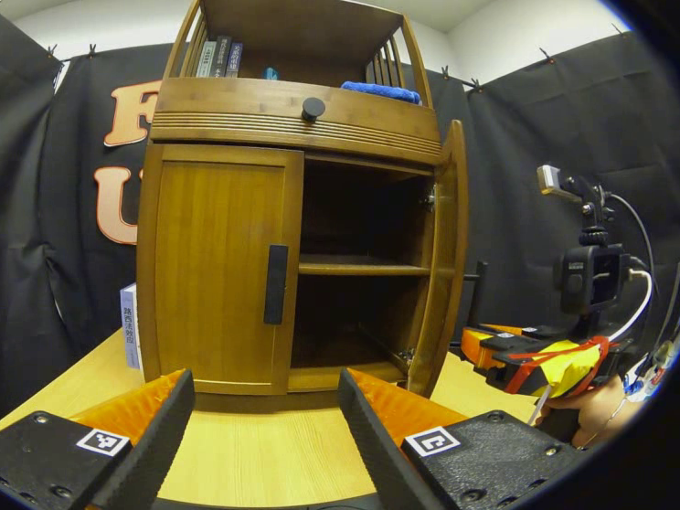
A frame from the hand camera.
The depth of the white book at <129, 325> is 57.4cm.
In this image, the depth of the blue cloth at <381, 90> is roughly 53.2cm.
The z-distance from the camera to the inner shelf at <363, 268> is 55.4cm.
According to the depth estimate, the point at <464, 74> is 124.5cm from the camera.
